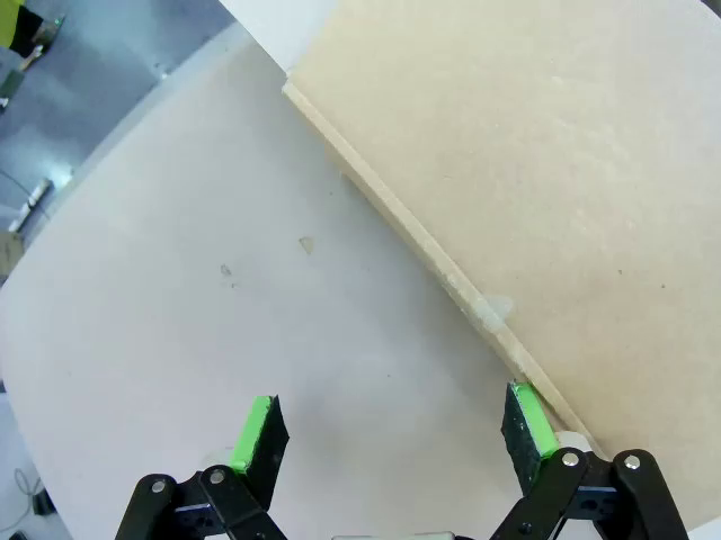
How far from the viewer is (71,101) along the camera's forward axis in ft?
3.824

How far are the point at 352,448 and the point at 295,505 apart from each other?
5.9 centimetres

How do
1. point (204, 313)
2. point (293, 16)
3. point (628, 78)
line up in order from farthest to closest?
point (204, 313) → point (293, 16) → point (628, 78)

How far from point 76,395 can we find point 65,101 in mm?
1446

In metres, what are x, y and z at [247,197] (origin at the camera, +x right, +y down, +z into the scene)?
(-0.077, -0.054, 0.269)

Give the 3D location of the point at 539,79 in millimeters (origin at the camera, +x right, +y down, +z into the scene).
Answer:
(54, -59, 105)

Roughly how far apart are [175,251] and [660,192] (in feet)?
0.938

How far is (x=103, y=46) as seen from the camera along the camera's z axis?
1.083 m

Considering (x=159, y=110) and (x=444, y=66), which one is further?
(x=159, y=110)

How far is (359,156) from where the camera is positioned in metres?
0.146

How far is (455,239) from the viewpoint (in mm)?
133

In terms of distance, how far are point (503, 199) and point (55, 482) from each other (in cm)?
44.1

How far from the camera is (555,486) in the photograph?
0.078m

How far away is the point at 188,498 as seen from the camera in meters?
0.087

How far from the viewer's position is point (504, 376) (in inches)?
8.83

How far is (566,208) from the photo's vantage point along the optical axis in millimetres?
111

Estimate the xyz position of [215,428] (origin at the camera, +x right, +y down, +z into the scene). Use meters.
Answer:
(-0.098, 0.103, 0.254)

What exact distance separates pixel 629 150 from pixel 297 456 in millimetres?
239

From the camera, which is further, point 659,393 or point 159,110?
point 159,110

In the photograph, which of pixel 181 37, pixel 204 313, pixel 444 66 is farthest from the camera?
pixel 181 37

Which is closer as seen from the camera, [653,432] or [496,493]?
[653,432]

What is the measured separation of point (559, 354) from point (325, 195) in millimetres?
179

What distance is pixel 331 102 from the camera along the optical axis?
5.77 inches
